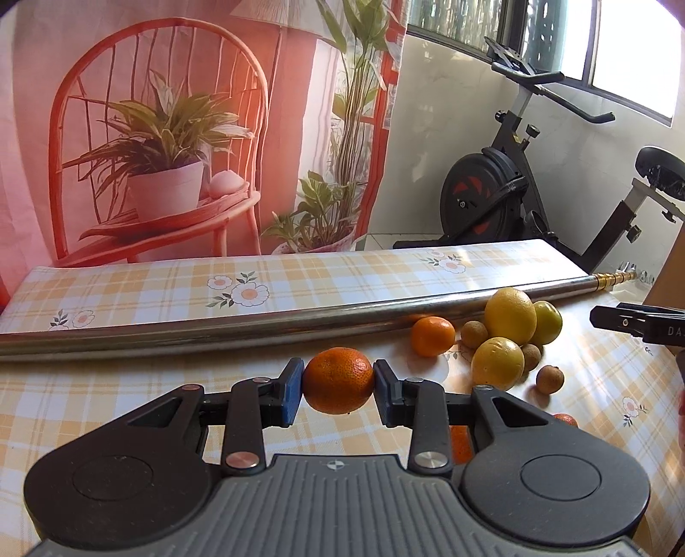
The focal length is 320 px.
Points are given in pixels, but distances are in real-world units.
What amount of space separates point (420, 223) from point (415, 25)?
100.4 centimetres

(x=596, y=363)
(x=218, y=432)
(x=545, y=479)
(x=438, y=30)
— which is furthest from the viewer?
(x=438, y=30)

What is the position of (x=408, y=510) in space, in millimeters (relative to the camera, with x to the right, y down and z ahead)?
(13, 39, 46)

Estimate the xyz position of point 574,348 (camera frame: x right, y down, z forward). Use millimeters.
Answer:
(284, 68, 297)

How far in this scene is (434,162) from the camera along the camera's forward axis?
54.55 inches

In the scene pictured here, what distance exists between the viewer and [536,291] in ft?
1.11

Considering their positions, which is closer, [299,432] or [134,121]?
[299,432]

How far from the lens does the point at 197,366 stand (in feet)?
0.75

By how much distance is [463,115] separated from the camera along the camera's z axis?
49.42 inches

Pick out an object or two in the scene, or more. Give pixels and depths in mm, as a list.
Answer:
- checked tablecloth [128, 278]: 305 mm

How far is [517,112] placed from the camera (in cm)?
90.3

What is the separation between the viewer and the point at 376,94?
2.476 ft

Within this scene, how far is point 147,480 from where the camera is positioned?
4.7 cm

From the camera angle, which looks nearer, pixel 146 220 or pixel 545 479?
pixel 545 479

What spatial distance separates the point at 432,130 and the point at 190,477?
1523 millimetres

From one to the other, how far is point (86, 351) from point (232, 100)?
0.46 meters

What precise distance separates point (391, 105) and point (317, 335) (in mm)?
841

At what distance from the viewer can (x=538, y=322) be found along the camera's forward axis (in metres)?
0.28
